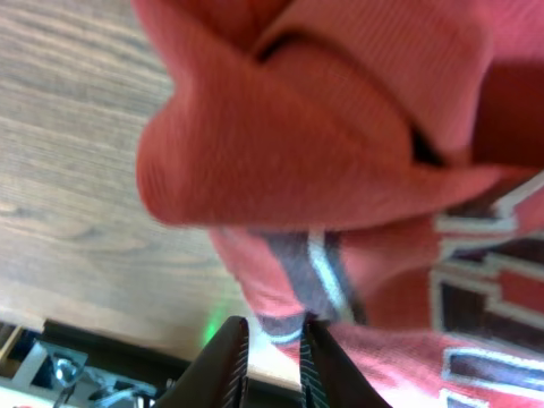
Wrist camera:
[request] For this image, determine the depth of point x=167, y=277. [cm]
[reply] The camera is 20.7 cm from point x=167, y=277.
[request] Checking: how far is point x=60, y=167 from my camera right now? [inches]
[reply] Depth: 5.9 in.
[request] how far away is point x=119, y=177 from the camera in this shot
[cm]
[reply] Somewhere near 14.5 cm.
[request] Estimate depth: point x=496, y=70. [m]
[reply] The depth is 0.080 m.
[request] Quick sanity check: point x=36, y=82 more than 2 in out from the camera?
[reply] yep
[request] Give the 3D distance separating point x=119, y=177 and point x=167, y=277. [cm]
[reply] About 8.1 cm.
